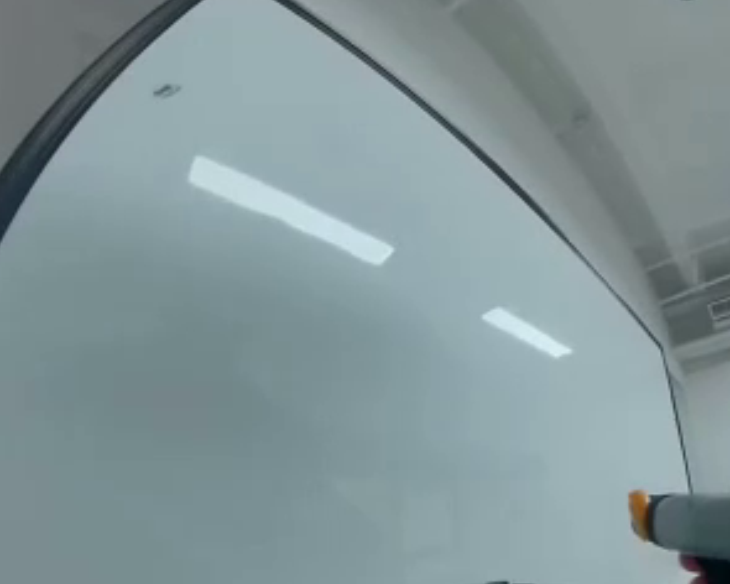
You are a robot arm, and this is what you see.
how far point (652, 372) from point (627, 285)
A) 498.4 cm
B) 307.8 cm
C) 807.0 cm
D) 190.1 cm
D

Which is farther from the spot the photo was taken from, point (627, 285) or point (357, 389)?
A) point (627, 285)
B) point (357, 389)
A

Give the depth of point (632, 60) relative to the camera.
A) 91.3 cm
B) 49.5 cm
C) 26.9 cm
D) 168.4 cm
D

Camera-to-point (219, 219) range?
A) 93.7 cm
B) 24.9 cm
C) 48.3 cm
B

Find the real distance, not the image one, between point (357, 389) and point (449, 424).
A) 13.8 cm
B) 8.5 cm
C) 22.5 cm
D) 36.5 cm
B

Point (652, 372) and point (543, 543): which is further from the camera?
A) point (543, 543)
B) point (652, 372)
B

Give an estimate of the distance between point (543, 543) and point (632, 60).
A) 351.1 cm
B) 245.9 cm
C) 172.3 cm
B

What distance is point (449, 424) from the camera at?
A) 39.7 cm
B) 81.5 cm
C) 27.7 cm
D) 56.9 cm
C

